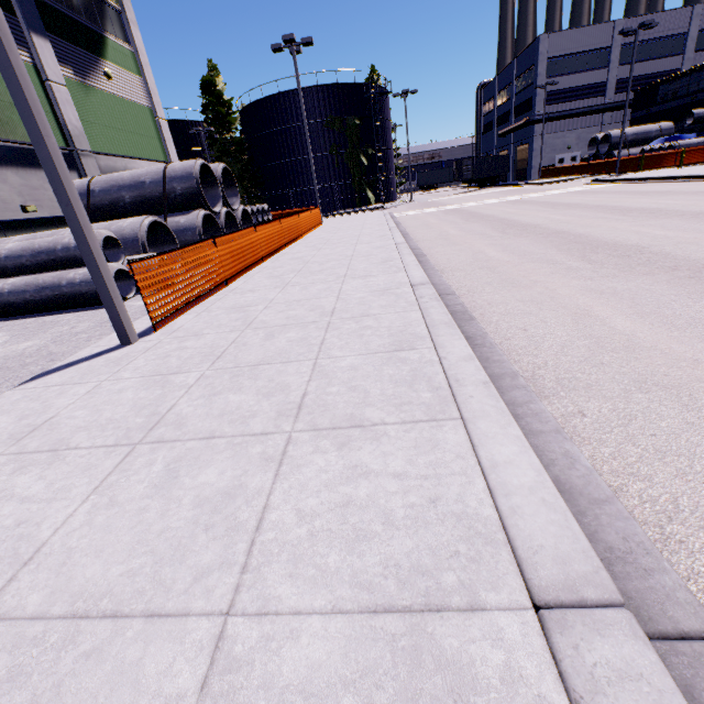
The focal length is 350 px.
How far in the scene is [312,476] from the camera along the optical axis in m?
2.18

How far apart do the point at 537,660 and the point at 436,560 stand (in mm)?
472

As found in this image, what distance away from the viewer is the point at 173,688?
1.29m

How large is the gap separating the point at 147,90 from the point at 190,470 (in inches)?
1072

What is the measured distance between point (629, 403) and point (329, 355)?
268 centimetres

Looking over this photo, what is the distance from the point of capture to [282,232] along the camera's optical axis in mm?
13242

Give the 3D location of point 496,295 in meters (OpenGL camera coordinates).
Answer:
(2.35, 0.92, -5.72)

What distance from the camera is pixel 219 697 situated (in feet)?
4.09

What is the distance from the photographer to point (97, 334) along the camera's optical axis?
6477mm

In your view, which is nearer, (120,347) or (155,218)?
(120,347)

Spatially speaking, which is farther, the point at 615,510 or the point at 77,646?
the point at 615,510

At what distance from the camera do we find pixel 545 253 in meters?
7.93

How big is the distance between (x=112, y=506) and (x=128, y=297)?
8.63 metres

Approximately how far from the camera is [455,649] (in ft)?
4.20

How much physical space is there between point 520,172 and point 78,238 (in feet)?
192

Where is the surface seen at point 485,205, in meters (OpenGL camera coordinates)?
(8.46, 9.30, -22.28)

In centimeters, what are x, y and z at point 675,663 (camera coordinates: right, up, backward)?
(120, -116, -131)

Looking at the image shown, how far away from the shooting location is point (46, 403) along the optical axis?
372 cm

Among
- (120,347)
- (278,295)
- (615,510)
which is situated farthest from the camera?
(278,295)

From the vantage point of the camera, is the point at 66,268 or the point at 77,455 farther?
the point at 66,268

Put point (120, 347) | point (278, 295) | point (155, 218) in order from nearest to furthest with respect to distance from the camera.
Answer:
point (120, 347) < point (278, 295) < point (155, 218)

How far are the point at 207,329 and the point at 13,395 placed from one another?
2.28m

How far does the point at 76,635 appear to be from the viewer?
1.51 m
